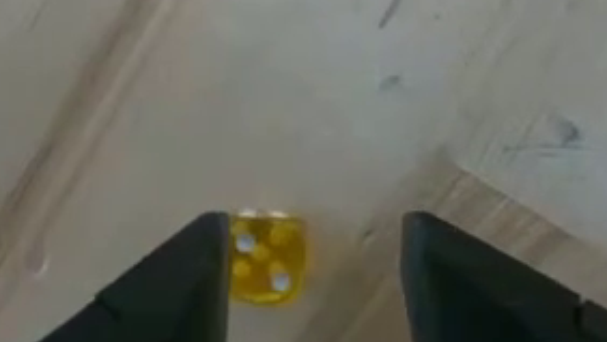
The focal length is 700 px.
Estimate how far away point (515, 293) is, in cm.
7.6
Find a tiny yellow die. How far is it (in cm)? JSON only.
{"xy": [265, 231], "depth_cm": 12.0}
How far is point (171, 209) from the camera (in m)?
0.122
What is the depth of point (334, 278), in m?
0.123
